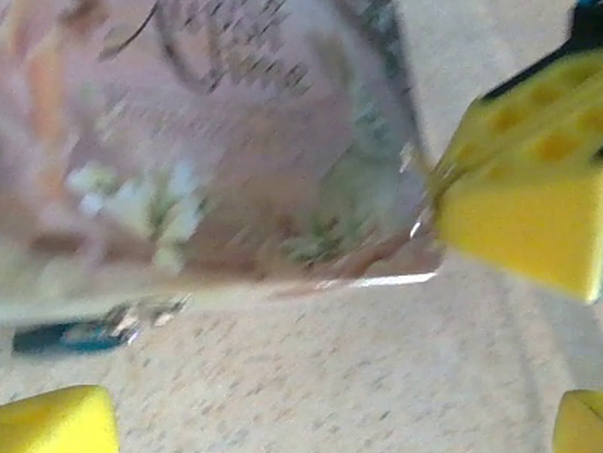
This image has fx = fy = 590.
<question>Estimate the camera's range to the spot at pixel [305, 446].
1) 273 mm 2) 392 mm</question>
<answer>1) 273 mm</answer>
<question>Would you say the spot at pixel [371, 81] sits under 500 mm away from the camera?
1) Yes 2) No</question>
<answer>1) Yes</answer>
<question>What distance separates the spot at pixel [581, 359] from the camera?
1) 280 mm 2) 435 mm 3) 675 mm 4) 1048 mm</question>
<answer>2) 435 mm</answer>
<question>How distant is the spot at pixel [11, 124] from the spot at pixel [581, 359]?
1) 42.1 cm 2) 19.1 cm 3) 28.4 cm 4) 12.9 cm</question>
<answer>1) 42.1 cm</answer>
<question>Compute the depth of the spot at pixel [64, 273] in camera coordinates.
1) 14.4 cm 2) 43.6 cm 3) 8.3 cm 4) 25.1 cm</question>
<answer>1) 14.4 cm</answer>
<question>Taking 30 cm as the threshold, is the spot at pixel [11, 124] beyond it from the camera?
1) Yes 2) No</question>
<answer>2) No</answer>
